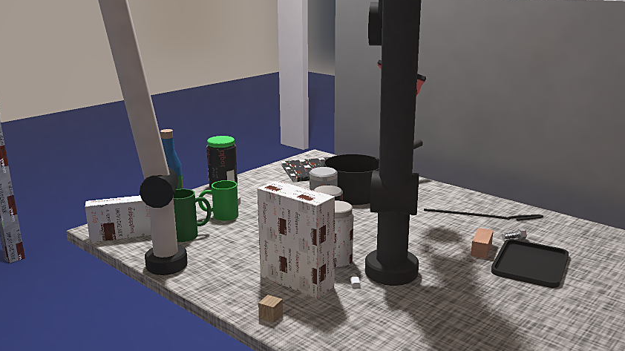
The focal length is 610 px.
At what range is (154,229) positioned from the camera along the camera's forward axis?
129.6 cm

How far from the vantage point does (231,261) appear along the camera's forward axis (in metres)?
1.369

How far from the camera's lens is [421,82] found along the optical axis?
1.410 meters

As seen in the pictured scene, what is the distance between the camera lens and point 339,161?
180.2 cm

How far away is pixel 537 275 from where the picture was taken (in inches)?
50.94

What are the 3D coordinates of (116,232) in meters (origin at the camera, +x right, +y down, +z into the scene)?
(-0.474, 0.138, 1.474)

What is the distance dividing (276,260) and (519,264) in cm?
53.7

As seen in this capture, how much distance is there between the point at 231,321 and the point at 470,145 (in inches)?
41.46

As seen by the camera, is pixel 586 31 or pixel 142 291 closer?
pixel 586 31

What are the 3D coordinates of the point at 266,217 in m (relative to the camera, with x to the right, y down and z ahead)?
(-0.095, 0.086, 1.244)

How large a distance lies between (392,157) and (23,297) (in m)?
2.008

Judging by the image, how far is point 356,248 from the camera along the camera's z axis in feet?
4.677

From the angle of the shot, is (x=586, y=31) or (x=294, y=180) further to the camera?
(x=294, y=180)

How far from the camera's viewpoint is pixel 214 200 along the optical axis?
62.14 inches

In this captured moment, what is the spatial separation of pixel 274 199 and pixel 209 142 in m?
0.594

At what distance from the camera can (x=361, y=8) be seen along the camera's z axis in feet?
6.695

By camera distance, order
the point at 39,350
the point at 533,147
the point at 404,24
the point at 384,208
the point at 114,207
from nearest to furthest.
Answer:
the point at 404,24 < the point at 384,208 < the point at 114,207 < the point at 533,147 < the point at 39,350

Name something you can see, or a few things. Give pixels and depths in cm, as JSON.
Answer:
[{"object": "jar", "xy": [221, 159], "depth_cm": 175.0}, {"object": "cube", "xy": [270, 308], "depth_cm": 113.0}, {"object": "tray", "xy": [531, 263], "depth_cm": 134.8}]
